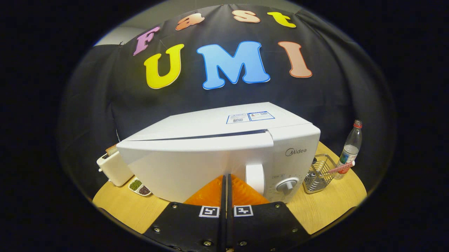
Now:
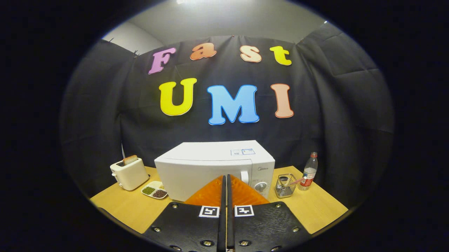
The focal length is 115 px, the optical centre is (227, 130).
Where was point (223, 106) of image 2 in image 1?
[219, 65]
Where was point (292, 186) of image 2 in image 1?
[330, 176]
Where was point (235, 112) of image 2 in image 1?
[236, 71]
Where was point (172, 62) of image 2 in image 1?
[157, 38]
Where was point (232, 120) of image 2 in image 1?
[234, 81]
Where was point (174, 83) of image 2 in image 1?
[159, 55]
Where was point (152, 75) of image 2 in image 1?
[137, 55]
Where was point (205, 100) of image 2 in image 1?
[195, 63]
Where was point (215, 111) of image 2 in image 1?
[209, 73]
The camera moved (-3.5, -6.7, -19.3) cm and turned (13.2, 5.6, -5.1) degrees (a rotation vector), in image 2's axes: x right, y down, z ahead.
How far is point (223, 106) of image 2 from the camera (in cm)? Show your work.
Same point in image 1: (219, 65)
Lens distortion: too large to triangulate
Depth ≈ 76.9 cm
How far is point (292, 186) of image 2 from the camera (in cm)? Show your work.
Same point in image 1: (330, 176)
Lens distortion: too large to triangulate
Depth ≈ 34.9 cm
